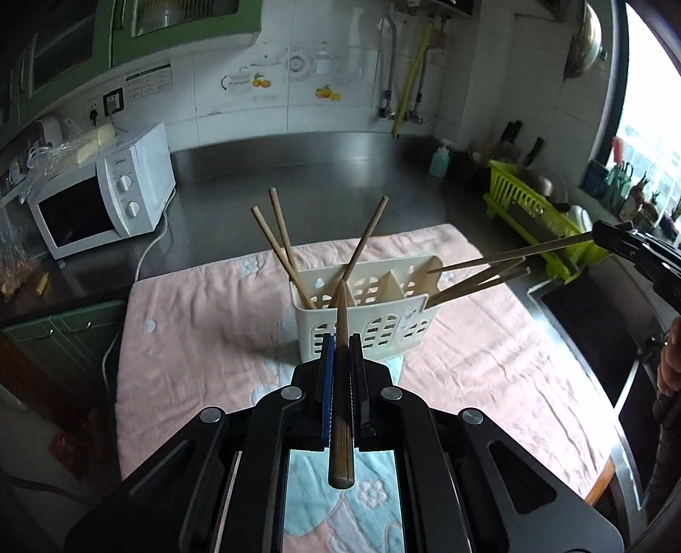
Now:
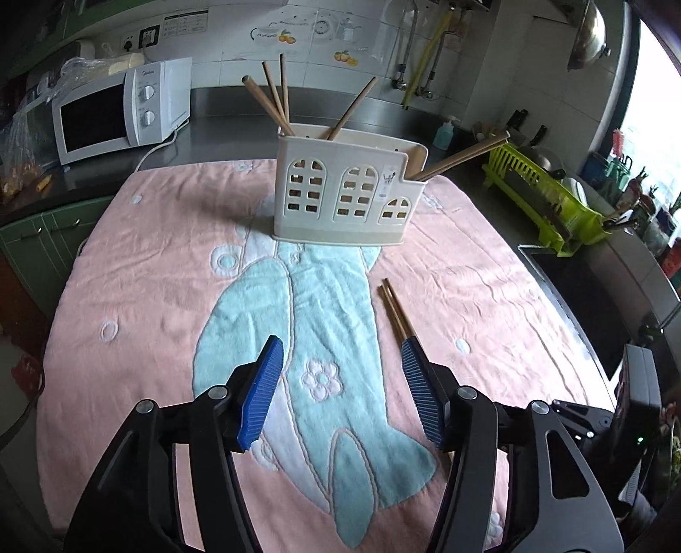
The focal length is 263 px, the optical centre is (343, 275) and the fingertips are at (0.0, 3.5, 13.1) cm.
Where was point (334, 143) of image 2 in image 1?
[353, 311]
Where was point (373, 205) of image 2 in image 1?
[395, 335]
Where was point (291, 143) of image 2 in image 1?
[311, 314]
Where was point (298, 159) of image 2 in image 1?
[320, 324]
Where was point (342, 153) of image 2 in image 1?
[363, 315]
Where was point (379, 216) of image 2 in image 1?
[401, 338]
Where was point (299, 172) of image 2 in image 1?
[321, 331]
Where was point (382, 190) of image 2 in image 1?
[403, 324]
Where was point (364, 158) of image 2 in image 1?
[384, 310]
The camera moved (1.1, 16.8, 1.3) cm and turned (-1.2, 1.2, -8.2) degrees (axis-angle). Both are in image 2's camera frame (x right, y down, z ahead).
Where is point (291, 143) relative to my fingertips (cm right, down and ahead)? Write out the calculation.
Same point in image 1: (311, 314)
Lens distortion: too large to triangulate
Estimated depth ≈ 24.9 cm
Right of the camera ≈ -5.5 cm
Down from the camera ≈ -13.8 cm
From the fingertips = (right, down, depth) - fingertips = (-5.5, -13.8, 24.9) - (0.0, 3.5, 13.1) = (-5.5, -17.3, 11.8) cm
Between the fingers? no
